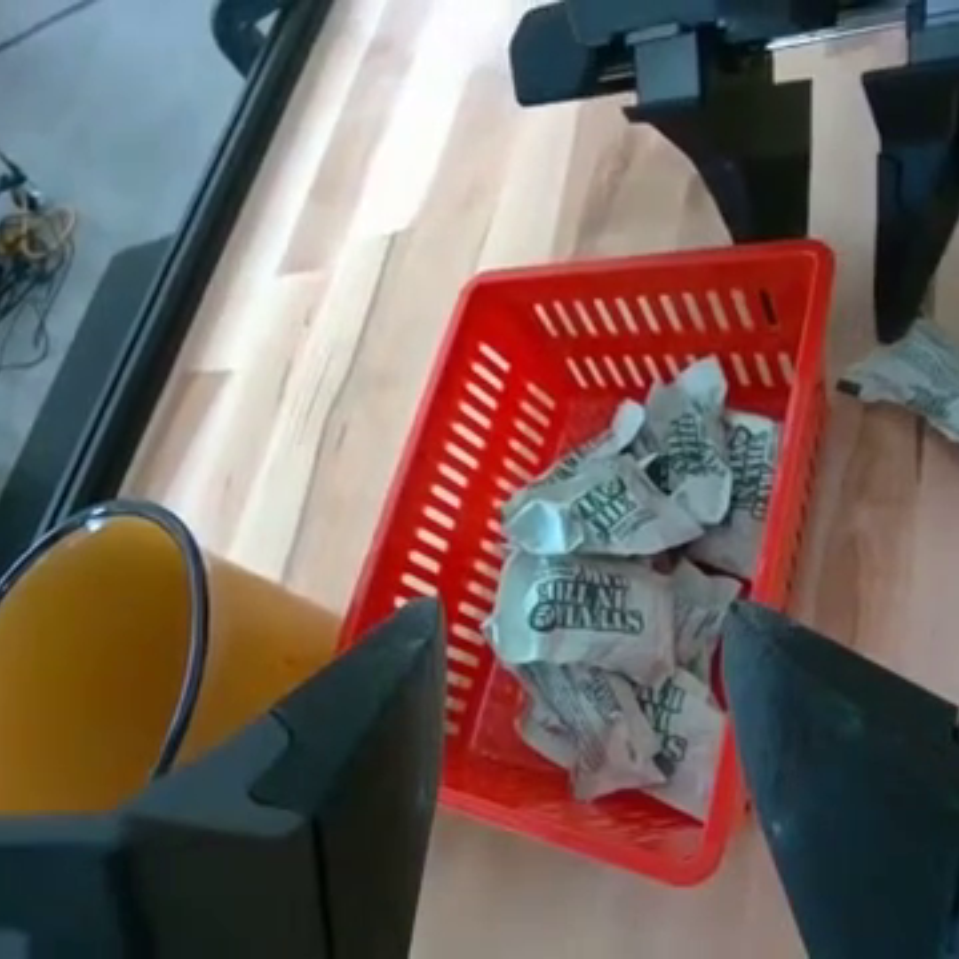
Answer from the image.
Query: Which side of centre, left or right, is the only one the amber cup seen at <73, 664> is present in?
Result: Left
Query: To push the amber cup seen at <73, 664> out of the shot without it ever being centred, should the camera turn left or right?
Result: Right
